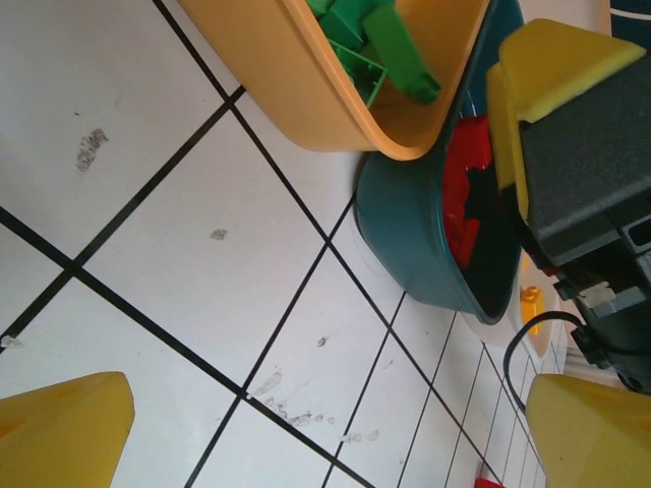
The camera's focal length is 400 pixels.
[request] The desk at (x=153, y=254) is how far from the camera?
1. 3.9 inches
2. 2.4 inches
3. 6.4 inches
4. 1.5 inches
[reply] 3
[request] Give me the direct distance from the desk at (x=153, y=254) to the teal tray at (x=407, y=244).
1. 2.7 inches
2. 26.4 inches
3. 5.7 inches
4. 12.3 inches
[reply] 3
[request] What's the distance to the teal tray at (x=407, y=244) from the camera position?
1. 20.1 inches
2. 9.6 inches
3. 41.9 inches
[reply] 2
[request] the spot at (x=449, y=431) vs the spot at (x=346, y=427), which is further away
1. the spot at (x=449, y=431)
2. the spot at (x=346, y=427)
[reply] 1
[request] Guess how far the spot at (x=365, y=166) is from the lens.
1. 10.0 inches
2. 5.3 inches
[reply] 1
[request] the spot at (x=449, y=413) vs the spot at (x=231, y=252), which is further away
1. the spot at (x=449, y=413)
2. the spot at (x=231, y=252)
[reply] 1
